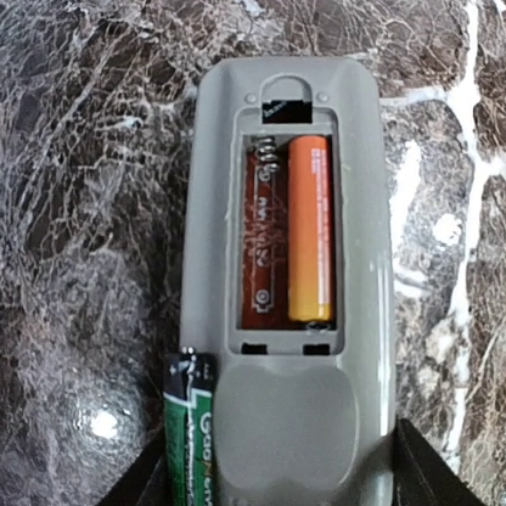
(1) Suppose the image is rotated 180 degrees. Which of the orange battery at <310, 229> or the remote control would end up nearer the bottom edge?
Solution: The orange battery.
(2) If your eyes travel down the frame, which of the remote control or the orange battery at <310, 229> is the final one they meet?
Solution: The remote control.
